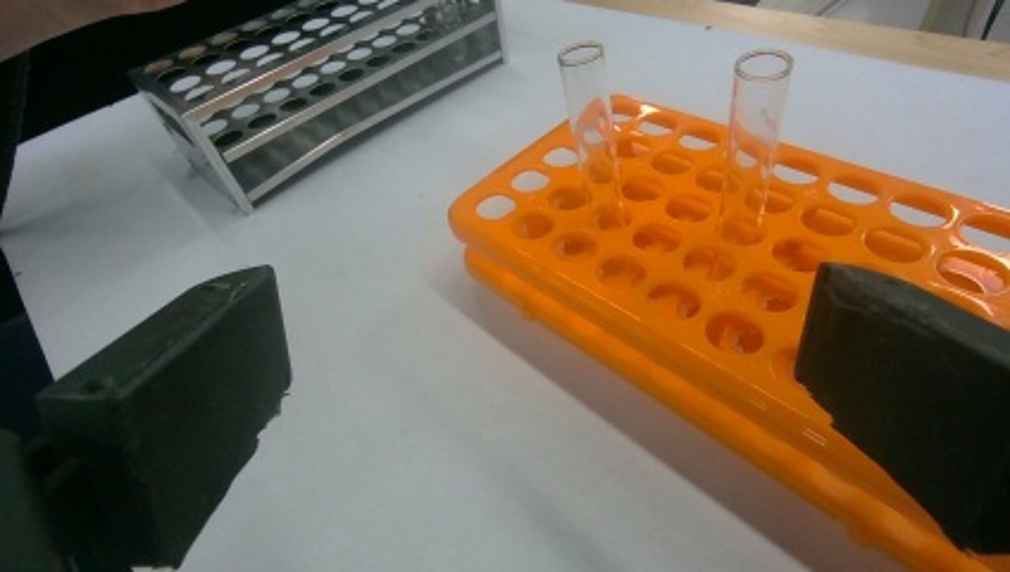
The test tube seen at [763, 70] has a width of 14 millimetres.
